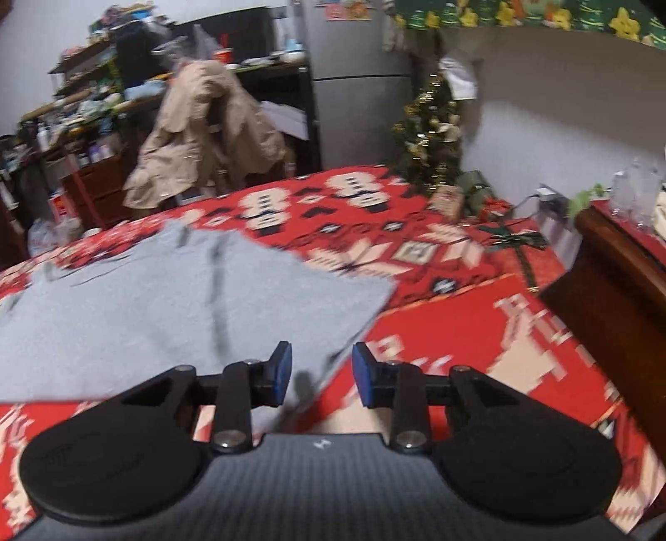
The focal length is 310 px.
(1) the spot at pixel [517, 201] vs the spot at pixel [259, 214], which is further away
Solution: The spot at pixel [517, 201]
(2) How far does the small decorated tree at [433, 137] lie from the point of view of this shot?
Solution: Around 118.2 cm
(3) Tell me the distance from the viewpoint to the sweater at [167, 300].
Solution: Around 25.6 cm
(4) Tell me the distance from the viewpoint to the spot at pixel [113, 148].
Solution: Around 142.4 cm
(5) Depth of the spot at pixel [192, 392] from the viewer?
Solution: Around 7.7 cm
